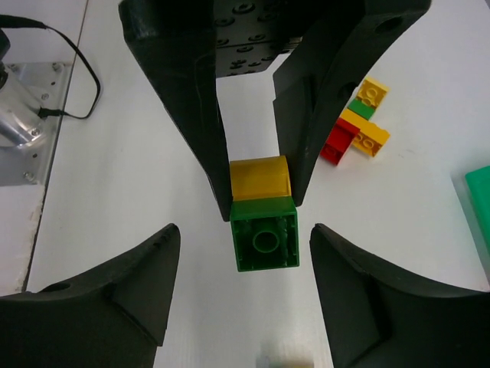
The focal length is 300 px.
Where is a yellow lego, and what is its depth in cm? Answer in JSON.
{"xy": [259, 178], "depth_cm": 16.5}
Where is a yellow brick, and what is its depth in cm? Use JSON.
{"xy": [371, 93], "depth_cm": 36.8}
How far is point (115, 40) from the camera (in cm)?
48.2
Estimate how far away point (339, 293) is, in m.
0.10
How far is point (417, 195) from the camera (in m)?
0.38
